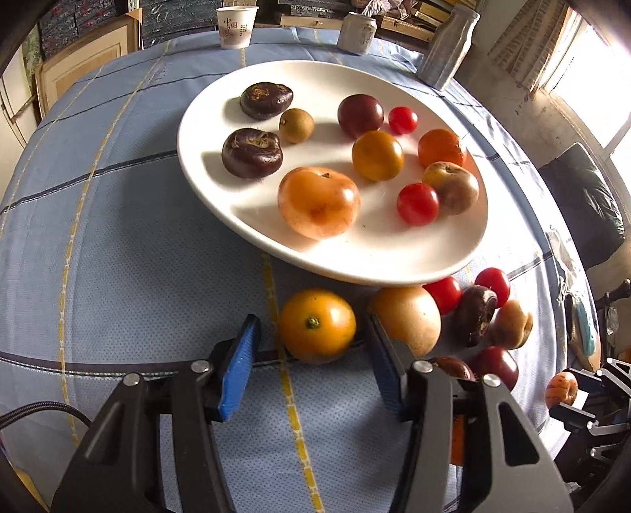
Along the viewing direction, how far away is the yellow-orange fruit at (x=318, y=326) in millimetres? A rough figure will do.
97

i need the depth for the white oval plate at (x=394, y=253)
Use millimetres. A rough figure will do.
147

Tell me if the spot at (x=142, y=159) is beyond 400 millimeters from the camera. Write 1 for yes and 0 for no.
0

